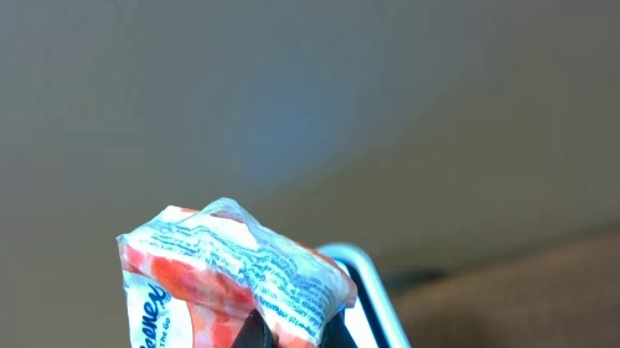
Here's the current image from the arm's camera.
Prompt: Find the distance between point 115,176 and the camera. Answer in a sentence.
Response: Looking through the camera, point 115,176 is about 26.4 centimetres away.

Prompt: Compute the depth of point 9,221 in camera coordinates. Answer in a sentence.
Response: Point 9,221 sits 27.8 centimetres from the camera.

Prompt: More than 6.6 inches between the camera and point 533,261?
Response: Yes.

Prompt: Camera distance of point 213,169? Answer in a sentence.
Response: From the lens, point 213,169 is about 26.4 centimetres away.

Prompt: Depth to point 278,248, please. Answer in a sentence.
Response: The range from the camera to point 278,248 is 10.2 centimetres.

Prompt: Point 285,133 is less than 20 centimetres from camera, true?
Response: No.

